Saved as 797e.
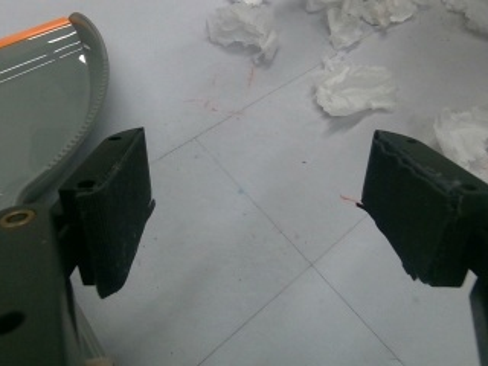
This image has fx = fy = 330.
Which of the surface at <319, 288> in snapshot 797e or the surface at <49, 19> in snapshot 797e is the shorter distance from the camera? surface at <319, 288> in snapshot 797e
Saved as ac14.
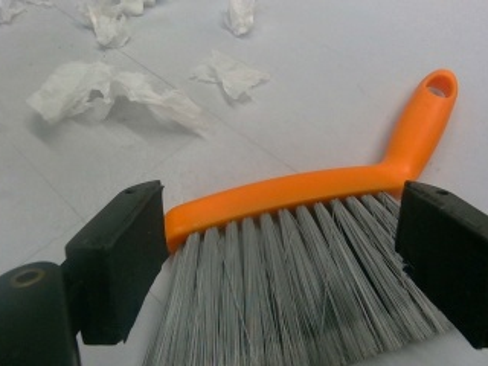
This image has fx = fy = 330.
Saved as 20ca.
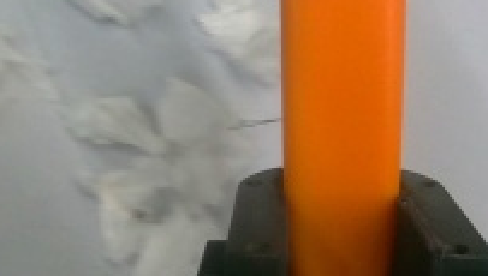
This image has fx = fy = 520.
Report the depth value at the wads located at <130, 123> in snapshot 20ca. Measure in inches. 9.7
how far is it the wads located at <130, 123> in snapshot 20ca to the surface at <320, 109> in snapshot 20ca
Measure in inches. 6.7
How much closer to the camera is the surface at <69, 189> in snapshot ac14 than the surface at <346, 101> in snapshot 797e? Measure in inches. 1.5
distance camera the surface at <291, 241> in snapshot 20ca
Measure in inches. 3.7
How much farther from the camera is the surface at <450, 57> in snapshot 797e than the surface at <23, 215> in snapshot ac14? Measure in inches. 3.1
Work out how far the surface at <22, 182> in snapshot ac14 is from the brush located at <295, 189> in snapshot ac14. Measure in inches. 5.3
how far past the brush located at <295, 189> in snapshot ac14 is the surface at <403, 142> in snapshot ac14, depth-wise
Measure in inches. 1.0
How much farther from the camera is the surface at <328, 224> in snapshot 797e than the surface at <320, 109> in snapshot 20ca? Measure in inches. 3.1
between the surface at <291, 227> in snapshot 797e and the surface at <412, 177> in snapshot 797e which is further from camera surface at <291, 227> in snapshot 797e
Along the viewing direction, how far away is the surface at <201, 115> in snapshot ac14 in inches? 7.8
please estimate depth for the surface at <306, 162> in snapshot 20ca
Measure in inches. 3.5
